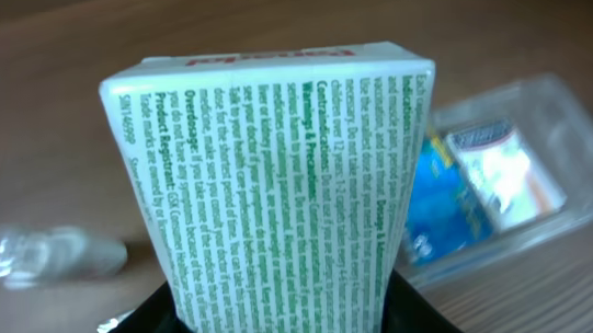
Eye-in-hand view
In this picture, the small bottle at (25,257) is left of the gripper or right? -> Left
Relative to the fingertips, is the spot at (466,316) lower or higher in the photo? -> Lower
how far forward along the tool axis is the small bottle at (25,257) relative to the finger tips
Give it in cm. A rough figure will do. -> 11 cm
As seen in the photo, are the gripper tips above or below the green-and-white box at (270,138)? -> Below
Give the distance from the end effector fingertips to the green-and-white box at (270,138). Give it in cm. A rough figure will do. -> 5 cm
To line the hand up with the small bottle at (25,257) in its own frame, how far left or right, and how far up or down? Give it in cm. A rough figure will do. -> 18 cm to the left; 10 cm down
